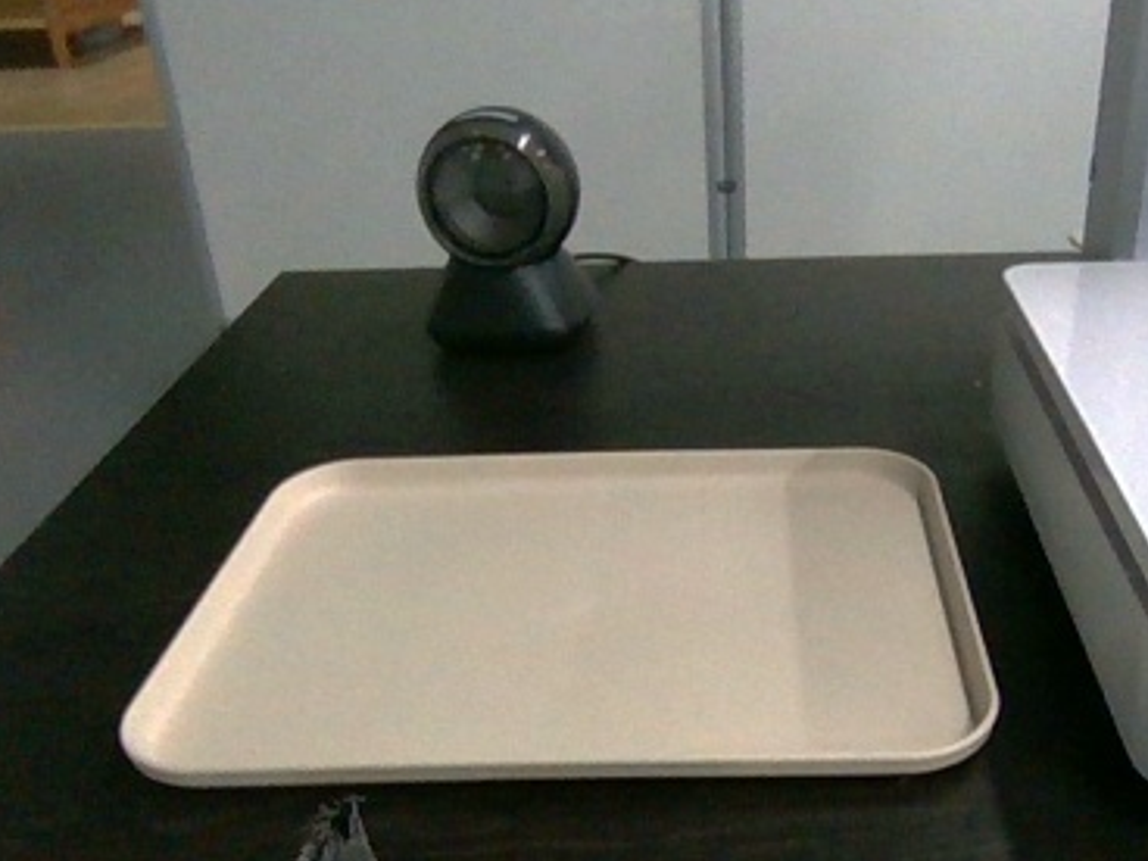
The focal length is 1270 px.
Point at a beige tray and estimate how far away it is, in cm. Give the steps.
Pixel: (559, 616)
Edges: (186, 623), (972, 609)
Apparent size = sqrt((972 - 186)^2 + (623 - 609)^2) = 786 px
Physical size: about 30.1 cm
Distance from the camera = focal length * physical size / apparent size = 1270 * 30.1 / 786 = 48.6 cm
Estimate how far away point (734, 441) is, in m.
0.63
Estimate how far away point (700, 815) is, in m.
0.41
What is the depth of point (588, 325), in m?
0.76
